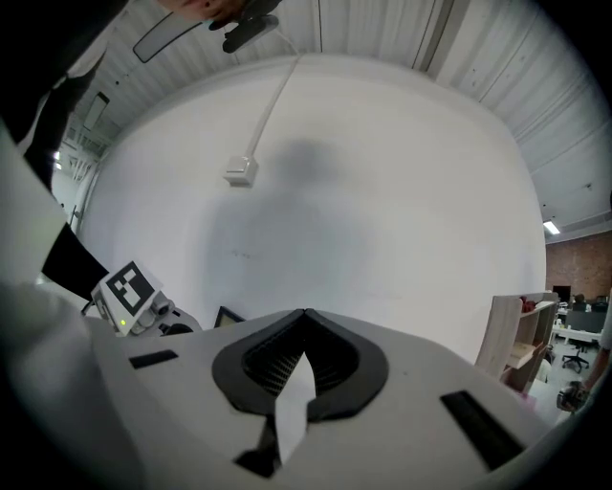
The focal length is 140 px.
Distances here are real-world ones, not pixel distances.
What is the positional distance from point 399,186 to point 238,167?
0.499 metres

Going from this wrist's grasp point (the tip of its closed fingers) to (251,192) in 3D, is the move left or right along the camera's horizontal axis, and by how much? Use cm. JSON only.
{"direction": "left", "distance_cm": 16.4}

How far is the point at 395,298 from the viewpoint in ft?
1.128

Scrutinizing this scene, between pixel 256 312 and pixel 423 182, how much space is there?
0.658 meters

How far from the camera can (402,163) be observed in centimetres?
39.5

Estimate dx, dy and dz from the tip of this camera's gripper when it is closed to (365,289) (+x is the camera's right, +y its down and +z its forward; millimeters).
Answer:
(164, 74, 249)

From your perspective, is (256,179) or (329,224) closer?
(329,224)

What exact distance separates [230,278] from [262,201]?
251 mm

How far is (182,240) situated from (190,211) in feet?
0.362

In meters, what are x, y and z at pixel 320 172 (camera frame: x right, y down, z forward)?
(0.044, -0.210, 0.413)

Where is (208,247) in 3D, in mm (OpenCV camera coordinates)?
(-315, 19, 416)

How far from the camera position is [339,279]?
365 millimetres

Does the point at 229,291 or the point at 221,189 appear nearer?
the point at 229,291

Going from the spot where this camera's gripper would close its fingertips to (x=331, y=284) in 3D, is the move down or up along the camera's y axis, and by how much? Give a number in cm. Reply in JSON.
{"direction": "down", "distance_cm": 6.0}

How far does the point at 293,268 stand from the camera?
14.99 inches

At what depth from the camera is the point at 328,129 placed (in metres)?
0.437

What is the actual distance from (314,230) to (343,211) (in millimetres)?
99

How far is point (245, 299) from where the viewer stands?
1.249 ft

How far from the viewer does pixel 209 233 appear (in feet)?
1.385

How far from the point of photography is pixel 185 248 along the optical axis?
0.426 metres

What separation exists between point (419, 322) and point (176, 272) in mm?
821

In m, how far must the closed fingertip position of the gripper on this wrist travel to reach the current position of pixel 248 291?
0.331

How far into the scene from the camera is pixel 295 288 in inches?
14.68

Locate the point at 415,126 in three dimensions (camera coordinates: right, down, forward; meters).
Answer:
(0.450, -0.474, 0.414)

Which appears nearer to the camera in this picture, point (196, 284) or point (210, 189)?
point (196, 284)
